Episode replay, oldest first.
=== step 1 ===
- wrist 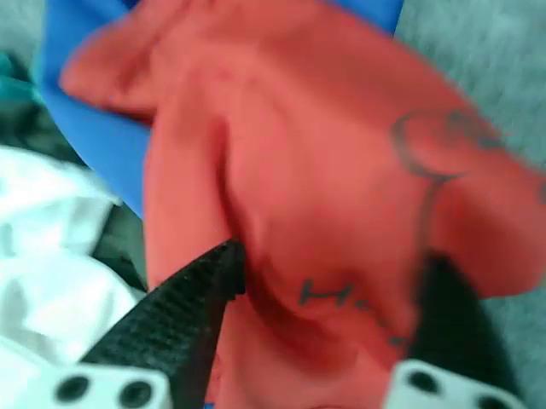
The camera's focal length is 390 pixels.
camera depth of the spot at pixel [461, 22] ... 8in
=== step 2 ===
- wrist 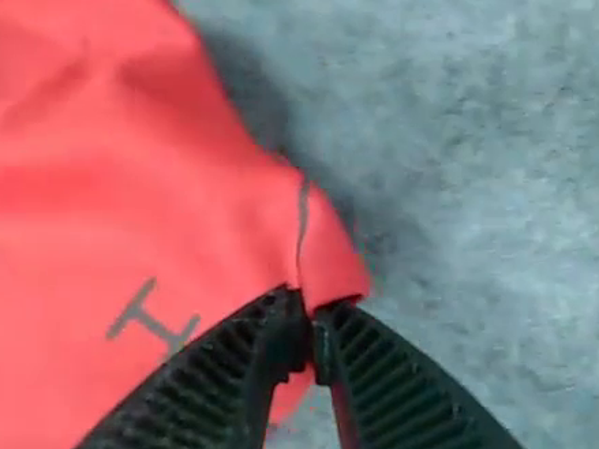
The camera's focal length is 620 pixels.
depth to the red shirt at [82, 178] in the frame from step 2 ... 6in
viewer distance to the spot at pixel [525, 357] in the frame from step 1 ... 8in
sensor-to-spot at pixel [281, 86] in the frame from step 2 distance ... 7in
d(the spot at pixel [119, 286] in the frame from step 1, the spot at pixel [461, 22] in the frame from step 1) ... 9in
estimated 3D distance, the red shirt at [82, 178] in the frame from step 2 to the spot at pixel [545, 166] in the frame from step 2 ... 5in
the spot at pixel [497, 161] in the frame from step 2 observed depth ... 7in
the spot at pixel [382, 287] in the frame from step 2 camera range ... 8in
